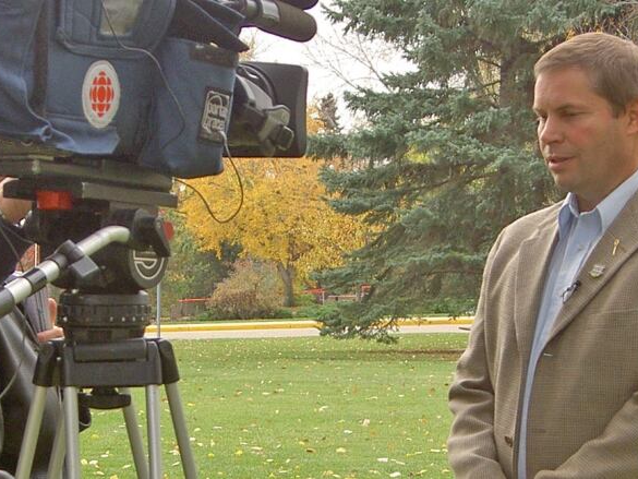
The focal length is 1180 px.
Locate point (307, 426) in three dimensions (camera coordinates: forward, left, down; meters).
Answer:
(10.97, 0.11, 1.73)

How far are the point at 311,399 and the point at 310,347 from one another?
37.0 ft

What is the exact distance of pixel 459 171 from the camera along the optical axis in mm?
23981

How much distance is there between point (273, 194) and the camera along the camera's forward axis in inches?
1372

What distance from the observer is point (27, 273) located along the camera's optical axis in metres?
2.26

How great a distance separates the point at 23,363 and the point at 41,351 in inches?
12.7

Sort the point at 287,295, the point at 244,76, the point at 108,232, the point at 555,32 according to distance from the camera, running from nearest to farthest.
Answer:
the point at 108,232
the point at 244,76
the point at 555,32
the point at 287,295

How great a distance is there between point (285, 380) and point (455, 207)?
7.84m

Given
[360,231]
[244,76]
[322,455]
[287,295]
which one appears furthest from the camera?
[287,295]

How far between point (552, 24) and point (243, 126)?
20.0 metres

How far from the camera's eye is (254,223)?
35.6 metres

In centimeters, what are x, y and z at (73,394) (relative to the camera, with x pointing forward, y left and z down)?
(256, 53, 33)

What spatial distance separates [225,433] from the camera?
10.5 meters

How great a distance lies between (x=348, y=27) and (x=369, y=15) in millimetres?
994

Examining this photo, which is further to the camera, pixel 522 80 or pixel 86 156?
pixel 522 80

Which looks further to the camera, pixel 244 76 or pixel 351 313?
pixel 351 313

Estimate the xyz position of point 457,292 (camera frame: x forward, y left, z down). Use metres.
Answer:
(23.16, -2.72, 1.05)

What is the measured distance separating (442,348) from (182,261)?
65.0ft

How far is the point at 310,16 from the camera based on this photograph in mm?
3030

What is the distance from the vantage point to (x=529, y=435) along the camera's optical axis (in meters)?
2.85

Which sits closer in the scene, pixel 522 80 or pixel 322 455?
pixel 322 455

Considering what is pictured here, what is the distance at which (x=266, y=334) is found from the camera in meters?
30.0

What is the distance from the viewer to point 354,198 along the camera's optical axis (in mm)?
23444
